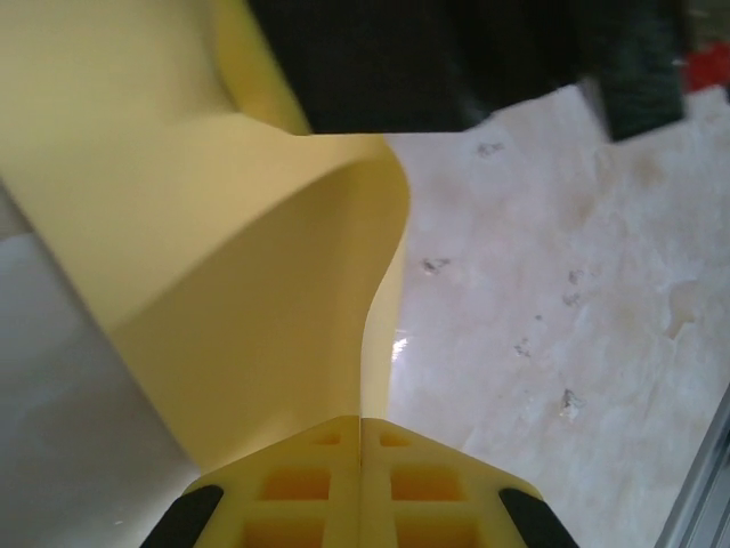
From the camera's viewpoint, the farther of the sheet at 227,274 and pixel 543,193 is pixel 543,193.
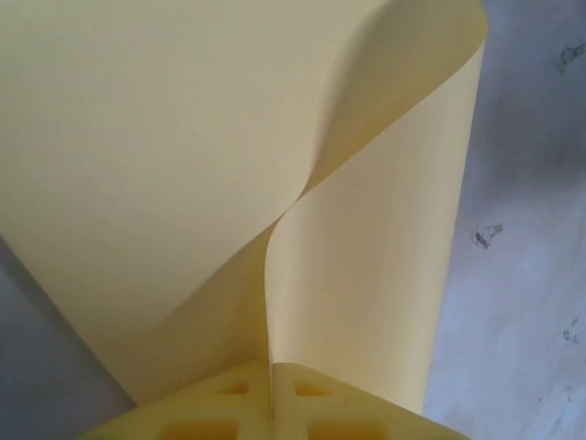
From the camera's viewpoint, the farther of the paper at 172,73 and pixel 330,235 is pixel 330,235.
